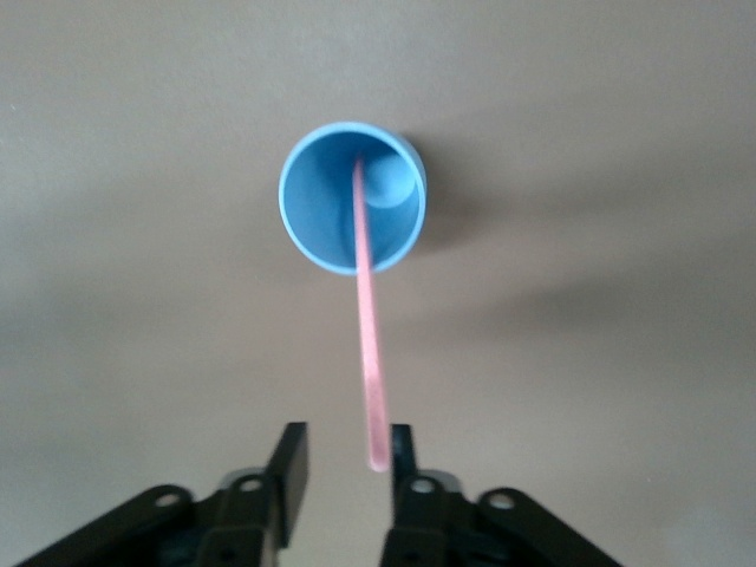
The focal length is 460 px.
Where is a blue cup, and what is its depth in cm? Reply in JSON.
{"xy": [315, 176], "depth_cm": 27.5}
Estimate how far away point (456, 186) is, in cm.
32.9
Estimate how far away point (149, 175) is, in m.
0.36
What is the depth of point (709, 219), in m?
0.31
